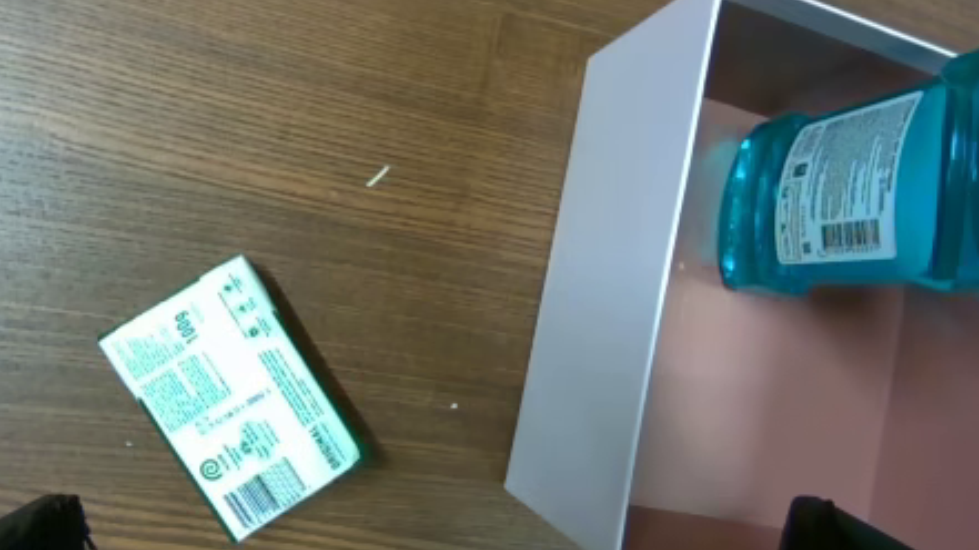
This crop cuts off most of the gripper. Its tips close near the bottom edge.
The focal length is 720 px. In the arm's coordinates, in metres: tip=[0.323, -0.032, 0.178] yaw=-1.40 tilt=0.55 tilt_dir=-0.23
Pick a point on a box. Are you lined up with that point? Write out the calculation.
Box: at (895, 400)
Where the gripper would land: (322, 390)
Gap right in the picture ~ 0.276 m
Gap up in the picture ~ -0.012 m
Picture right, in the arm's axes = (cos(yaw), sin(yaw)) = (cos(-1.40), sin(-1.40)) = (0.170, -0.985)
Picture up, in the arm's axes = (-sin(yaw), cos(yaw)) = (0.985, 0.170)
Move = gap right * picture right + gap up * picture up = 0.276 * (0.170, -0.985) + (-0.012) * (0.985, 0.170) = (0.035, -0.274) m
Goal = tip + move = (0.323, -0.032) + (0.035, -0.274) = (0.358, -0.306) m
Length of the move = sqrt(0.035**2 + (-0.274)**2) = 0.276 m
Lined up (within 0.02 m)? 0.276 >= 0.02, so no
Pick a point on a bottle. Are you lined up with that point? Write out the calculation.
Bottle: at (931, 187)
Where the gripper would land: (322, 390)
Gap right in the picture ~ 0.179 m
Gap up in the picture ~ 0.070 m
Picture right, in the arm's axes = (cos(yaw), sin(yaw)) = (cos(-1.40), sin(-1.40)) = (0.170, -0.985)
Picture up, in the arm's axes = (-sin(yaw), cos(yaw)) = (0.985, 0.170)
Move = gap right * picture right + gap up * picture up = 0.179 * (0.170, -0.985) + 0.070 * (0.985, 0.170) = (0.099, -0.164) m
Goal = tip + move = (0.323, -0.032) + (0.099, -0.164) = (0.422, -0.196) m
Length of the move = sqrt(0.099**2 + (-0.164)**2) = 0.192 m
Lined up (within 0.02 m)? 0.192 >= 0.02, so no
